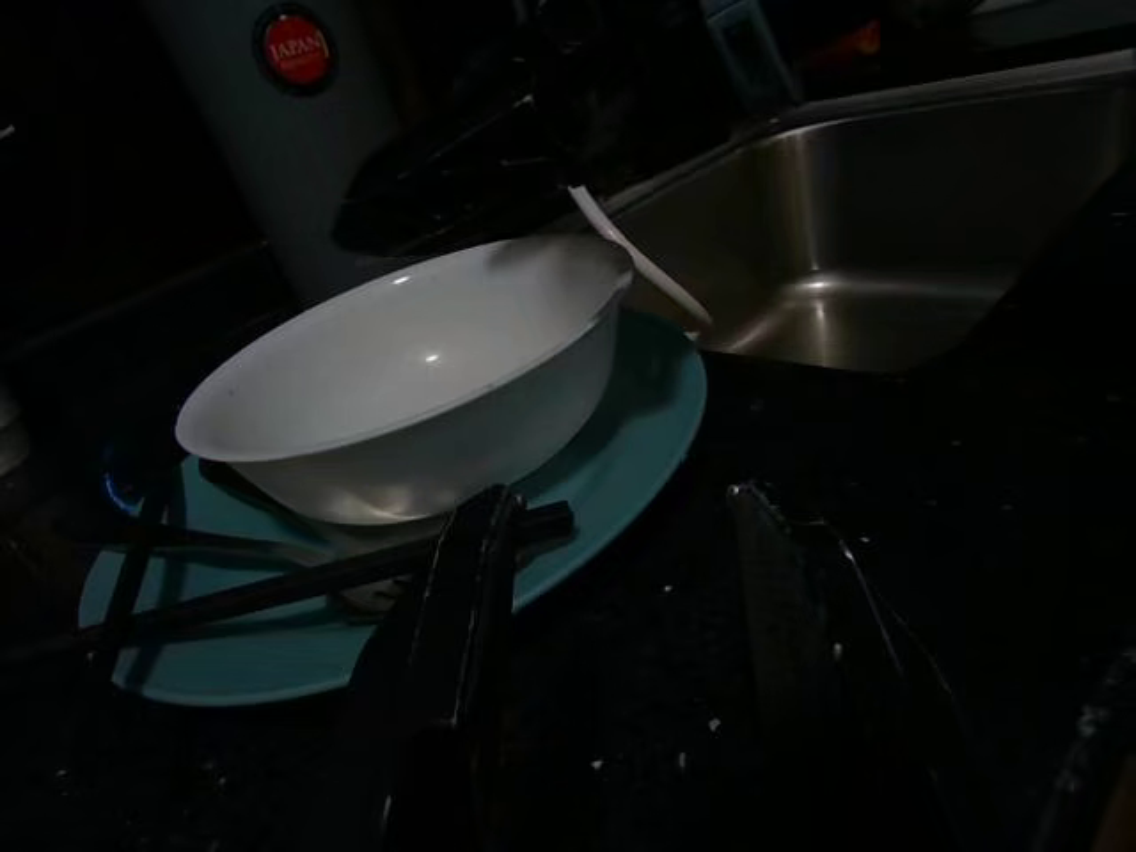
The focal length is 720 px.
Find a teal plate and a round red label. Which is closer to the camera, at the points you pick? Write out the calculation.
Teal plate: at (297, 648), depth ≈ 18.1 cm
Round red label: at (297, 52), depth ≈ 40.9 cm
Depths: 18.1 < 40.9
Closer to the camera: teal plate
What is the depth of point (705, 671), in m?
0.155
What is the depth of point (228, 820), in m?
0.154
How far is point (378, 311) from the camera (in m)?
0.289
